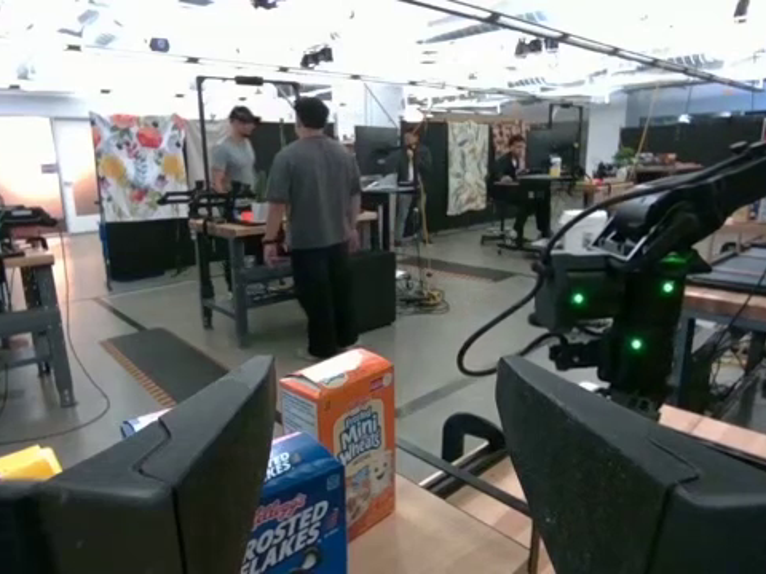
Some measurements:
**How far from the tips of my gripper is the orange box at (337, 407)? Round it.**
Close to 0.24 m.

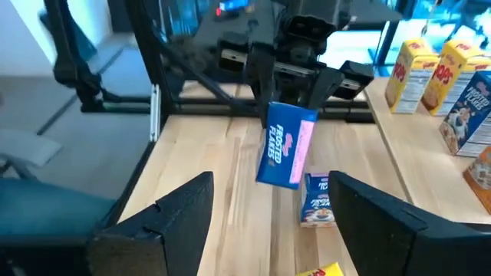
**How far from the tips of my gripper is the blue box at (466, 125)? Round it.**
Close to 0.44 m.

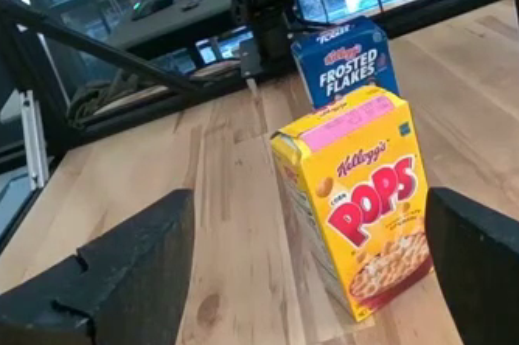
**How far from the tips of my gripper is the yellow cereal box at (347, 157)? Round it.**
Close to 0.17 m.

